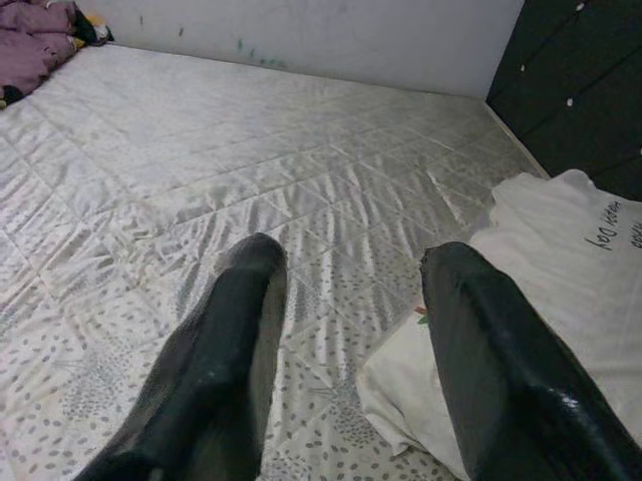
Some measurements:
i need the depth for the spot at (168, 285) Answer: approx. 578 millimeters
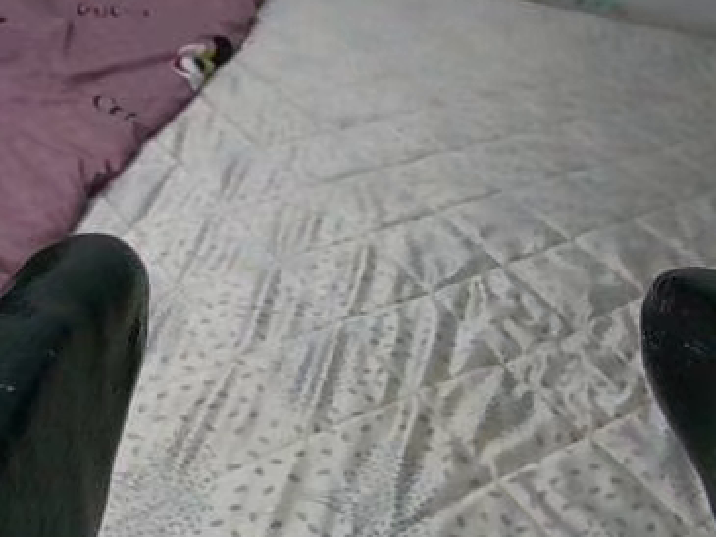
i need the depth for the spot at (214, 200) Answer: approx. 778 millimeters
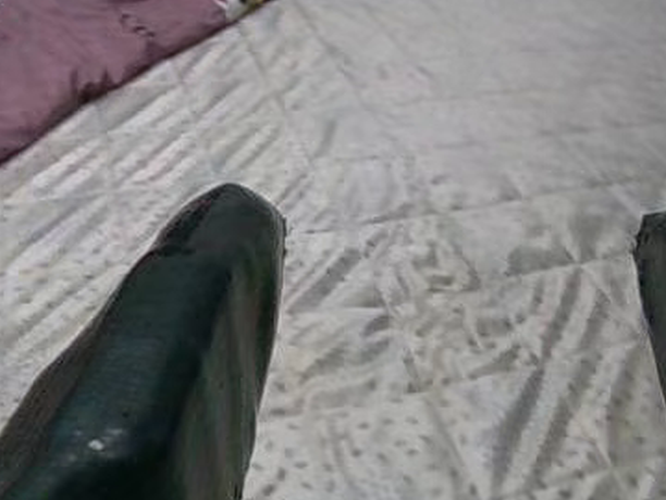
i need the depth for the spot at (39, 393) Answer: approx. 66 millimeters
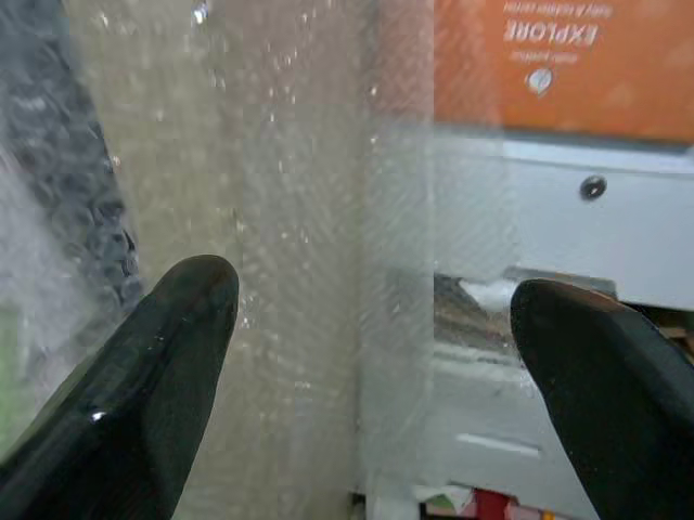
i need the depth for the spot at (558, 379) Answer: approx. 84 millimeters
